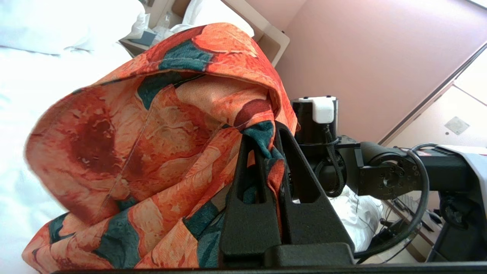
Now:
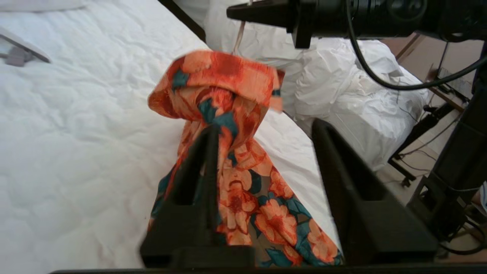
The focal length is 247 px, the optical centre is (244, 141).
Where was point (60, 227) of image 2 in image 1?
out of view
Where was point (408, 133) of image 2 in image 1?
[367, 245]
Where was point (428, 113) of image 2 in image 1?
[384, 227]
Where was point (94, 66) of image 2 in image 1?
[36, 111]
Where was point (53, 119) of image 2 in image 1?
out of view
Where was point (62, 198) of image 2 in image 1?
out of view
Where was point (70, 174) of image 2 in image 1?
out of view
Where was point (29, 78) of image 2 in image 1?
out of view
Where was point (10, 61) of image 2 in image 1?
out of view
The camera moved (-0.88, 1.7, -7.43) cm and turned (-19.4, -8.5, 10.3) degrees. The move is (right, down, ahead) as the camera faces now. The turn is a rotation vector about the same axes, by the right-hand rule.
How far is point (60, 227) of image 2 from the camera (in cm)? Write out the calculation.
Match in image 1: out of view, so can't triangulate
Depth by eye ~ 37.4 cm
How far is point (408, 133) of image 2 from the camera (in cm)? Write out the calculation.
Match in image 1: (367, 245)
Lens distortion: small
Corrected for the turn = (367, 245) rotated by (19.4, 8.5, -10.3) degrees = (416, 134)
Parallax in x = 416 - 408 = 8 px, too small to triangulate
Depth by eye ~ 130.1 cm
